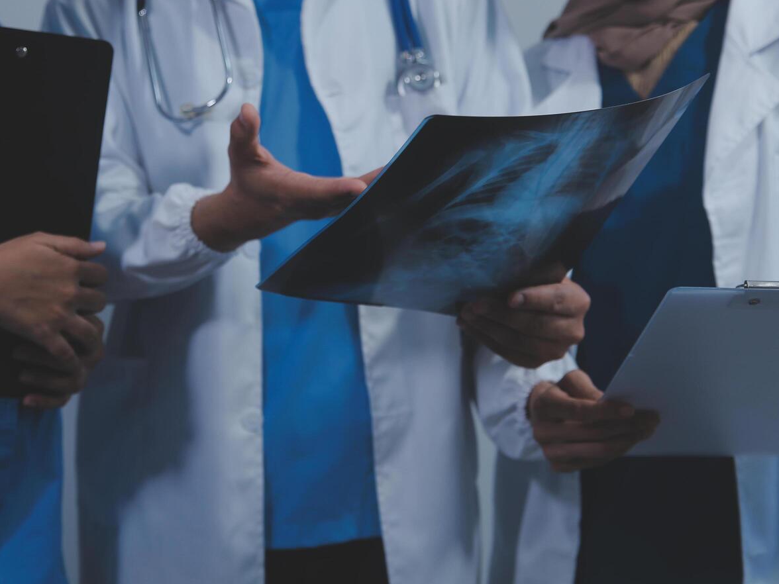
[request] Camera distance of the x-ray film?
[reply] 0.952 m
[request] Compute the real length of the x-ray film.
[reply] 0.370 m
